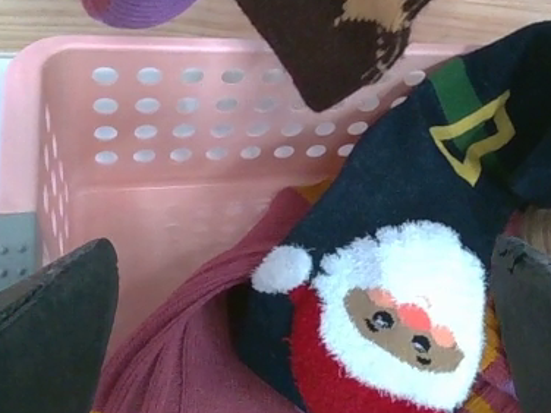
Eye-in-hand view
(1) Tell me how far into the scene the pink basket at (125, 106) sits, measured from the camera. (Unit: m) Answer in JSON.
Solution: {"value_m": 0.232}
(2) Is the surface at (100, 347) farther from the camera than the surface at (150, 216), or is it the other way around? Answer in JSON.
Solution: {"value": "surface at (150, 216)"}
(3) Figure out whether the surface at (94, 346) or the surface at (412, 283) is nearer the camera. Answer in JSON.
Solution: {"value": "surface at (94, 346)"}
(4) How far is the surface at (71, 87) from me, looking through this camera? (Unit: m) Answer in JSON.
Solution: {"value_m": 0.216}
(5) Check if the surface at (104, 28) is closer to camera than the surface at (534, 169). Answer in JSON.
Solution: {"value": false}
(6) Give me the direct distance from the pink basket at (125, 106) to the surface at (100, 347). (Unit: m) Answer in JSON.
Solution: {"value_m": 0.116}
